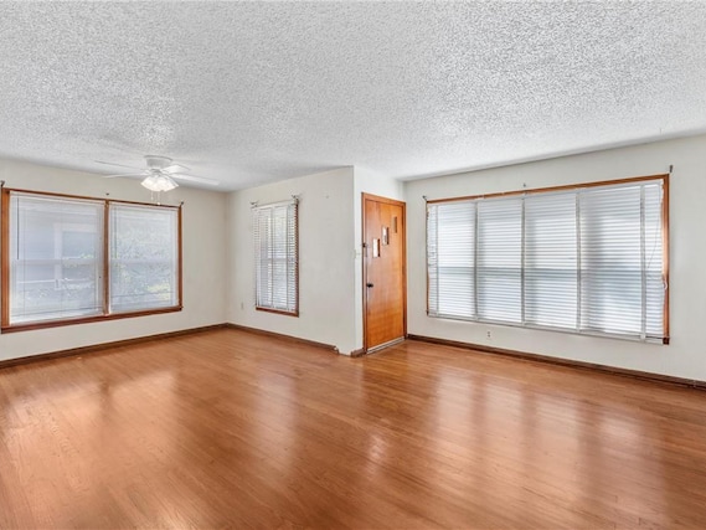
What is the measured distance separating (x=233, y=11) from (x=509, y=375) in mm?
3974

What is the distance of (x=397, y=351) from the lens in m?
4.77

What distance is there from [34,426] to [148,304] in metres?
3.01

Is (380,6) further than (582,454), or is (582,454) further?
(582,454)

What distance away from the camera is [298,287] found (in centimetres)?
533

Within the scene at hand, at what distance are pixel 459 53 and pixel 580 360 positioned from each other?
3703 mm

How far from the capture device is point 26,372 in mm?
4161

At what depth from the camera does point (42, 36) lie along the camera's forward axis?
1.90 m

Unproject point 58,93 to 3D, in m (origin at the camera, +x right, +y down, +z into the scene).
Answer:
(-2.13, -1.25, 2.57)

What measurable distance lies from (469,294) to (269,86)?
372 cm

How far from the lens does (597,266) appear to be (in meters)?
3.78

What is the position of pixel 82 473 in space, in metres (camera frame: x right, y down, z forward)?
(-1.68, 1.30, 2.19)

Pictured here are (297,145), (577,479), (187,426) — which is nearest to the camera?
(577,479)

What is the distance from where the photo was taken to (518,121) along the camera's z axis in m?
2.95

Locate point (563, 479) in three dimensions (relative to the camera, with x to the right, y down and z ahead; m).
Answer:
(1.27, 1.29, 1.98)

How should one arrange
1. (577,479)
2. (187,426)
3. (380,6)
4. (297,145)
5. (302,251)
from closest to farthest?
(380,6), (577,479), (187,426), (297,145), (302,251)

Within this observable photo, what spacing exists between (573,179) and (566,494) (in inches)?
135

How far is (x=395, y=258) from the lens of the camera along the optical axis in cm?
531

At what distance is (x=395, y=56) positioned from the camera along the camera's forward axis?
6.63 feet

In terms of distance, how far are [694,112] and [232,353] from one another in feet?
18.5

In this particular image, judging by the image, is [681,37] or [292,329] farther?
[292,329]

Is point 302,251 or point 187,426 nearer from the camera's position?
point 187,426

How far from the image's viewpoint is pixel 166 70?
87.4 inches
